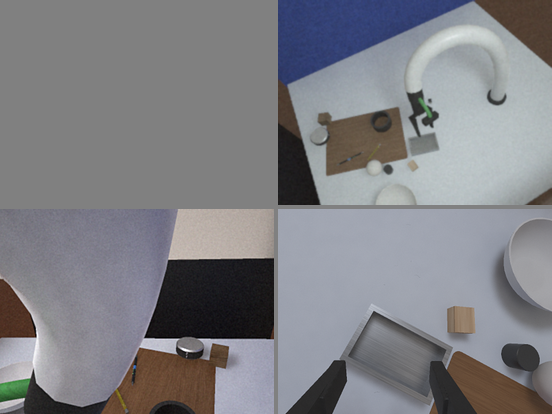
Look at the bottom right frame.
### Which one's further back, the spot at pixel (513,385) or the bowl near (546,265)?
The bowl near (546,265)

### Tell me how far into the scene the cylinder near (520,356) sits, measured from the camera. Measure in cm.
Approximately 24.4 centimetres

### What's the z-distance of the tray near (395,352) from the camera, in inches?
Approximately 8.6 inches

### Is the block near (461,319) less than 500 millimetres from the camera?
Yes

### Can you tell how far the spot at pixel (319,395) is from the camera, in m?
Approximately 0.073 metres

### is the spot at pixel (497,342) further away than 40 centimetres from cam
No

